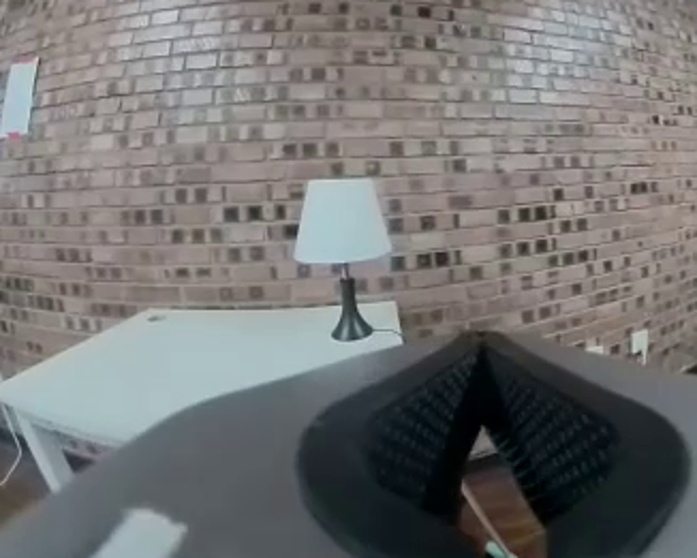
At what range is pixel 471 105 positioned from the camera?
0.893 m

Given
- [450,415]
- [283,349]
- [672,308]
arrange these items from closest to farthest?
[450,415]
[283,349]
[672,308]

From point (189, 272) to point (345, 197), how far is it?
2.182 feet

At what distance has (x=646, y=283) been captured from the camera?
99.3 cm

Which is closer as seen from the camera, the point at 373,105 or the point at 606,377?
the point at 606,377

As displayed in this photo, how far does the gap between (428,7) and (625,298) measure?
1387 millimetres

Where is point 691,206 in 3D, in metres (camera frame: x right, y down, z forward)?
(1.511, -0.217, 0.892)

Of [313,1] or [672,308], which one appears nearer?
[313,1]

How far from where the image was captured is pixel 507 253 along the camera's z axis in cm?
100.3

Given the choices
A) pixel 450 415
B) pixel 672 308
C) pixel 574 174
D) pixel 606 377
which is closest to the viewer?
pixel 606 377

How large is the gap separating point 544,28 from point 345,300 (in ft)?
3.845

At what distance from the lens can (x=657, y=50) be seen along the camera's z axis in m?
0.724

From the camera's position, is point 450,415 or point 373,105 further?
point 373,105

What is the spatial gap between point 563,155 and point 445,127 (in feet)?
1.502

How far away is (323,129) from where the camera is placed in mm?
956

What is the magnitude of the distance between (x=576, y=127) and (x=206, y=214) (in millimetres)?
1312

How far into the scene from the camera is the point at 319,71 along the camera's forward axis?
0.914 metres

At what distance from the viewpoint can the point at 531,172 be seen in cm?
92.9

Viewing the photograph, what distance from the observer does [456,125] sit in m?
0.914

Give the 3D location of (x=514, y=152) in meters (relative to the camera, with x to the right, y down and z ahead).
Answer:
(0.537, -0.408, 0.918)

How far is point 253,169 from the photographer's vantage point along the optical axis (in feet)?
3.294

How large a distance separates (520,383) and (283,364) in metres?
0.683

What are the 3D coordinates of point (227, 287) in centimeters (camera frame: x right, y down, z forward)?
(-37.9, 3.6, 109.5)
